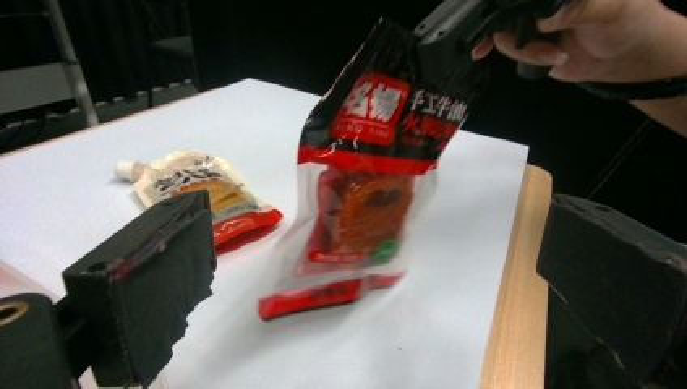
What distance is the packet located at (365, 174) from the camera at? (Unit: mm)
178 mm

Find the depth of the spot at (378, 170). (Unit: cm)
18.2 cm

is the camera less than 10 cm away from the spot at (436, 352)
no

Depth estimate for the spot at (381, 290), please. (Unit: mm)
261 mm

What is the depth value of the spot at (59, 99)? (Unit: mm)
1513 mm

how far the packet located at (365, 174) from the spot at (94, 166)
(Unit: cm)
33.9 cm

